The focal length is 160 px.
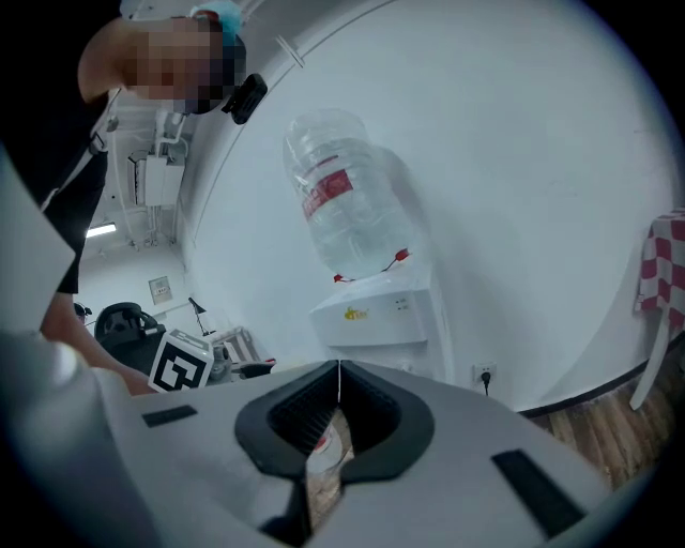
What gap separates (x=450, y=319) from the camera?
47.0 centimetres

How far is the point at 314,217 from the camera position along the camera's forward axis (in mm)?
373

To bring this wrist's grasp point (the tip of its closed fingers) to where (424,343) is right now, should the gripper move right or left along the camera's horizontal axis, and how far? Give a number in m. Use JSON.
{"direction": "right", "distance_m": 0.155}

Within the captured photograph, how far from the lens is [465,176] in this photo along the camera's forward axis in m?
0.348

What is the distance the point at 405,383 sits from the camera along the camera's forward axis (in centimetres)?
7.0

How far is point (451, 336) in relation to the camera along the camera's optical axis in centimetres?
47.8

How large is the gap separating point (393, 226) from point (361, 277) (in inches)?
5.69

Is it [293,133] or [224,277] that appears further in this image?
[224,277]

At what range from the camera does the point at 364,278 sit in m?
0.393

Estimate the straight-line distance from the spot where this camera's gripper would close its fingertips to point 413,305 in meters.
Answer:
0.190

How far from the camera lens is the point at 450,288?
17.77 inches

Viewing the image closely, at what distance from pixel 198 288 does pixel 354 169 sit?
3.079 meters

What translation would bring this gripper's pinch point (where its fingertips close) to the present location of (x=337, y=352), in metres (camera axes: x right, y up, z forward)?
(-0.005, -0.138, 0.278)

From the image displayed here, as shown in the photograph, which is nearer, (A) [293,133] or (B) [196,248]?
(A) [293,133]

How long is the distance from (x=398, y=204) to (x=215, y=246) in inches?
65.61

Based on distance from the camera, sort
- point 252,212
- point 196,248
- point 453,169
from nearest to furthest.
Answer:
point 453,169, point 252,212, point 196,248

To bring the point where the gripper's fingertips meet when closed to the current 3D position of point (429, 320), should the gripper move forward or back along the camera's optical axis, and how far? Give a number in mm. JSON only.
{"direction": "forward", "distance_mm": 136}

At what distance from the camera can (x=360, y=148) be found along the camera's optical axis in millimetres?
323

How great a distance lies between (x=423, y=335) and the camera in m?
0.252

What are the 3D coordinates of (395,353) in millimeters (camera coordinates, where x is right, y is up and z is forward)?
(108, -157, 303)

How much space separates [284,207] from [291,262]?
277 mm

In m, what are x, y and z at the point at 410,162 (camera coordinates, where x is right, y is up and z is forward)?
(0.210, 0.354, 0.416)

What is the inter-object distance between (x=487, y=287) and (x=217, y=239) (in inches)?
72.35

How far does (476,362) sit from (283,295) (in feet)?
3.148

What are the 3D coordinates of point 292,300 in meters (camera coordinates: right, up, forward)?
(-0.270, -0.127, 0.854)

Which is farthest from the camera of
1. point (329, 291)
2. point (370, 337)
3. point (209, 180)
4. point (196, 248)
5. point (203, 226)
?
point (196, 248)

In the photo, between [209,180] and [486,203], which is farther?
[209,180]
